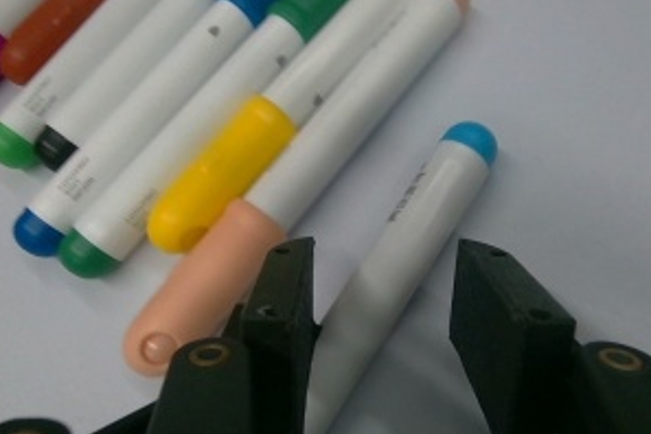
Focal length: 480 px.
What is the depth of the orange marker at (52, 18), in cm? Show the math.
Actual span: about 1.4 cm
Edges: (39, 6), (70, 34)
Span in the image = sqrt((70 - 39)^2 + (34 - 6)^2) = 42 px
Distance from the camera = focal length * actual span / span in the image = 480 * 1.4 / 42 = 16.0 cm
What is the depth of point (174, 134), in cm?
13.1
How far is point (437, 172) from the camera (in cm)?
11.8
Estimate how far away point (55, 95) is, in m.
0.141
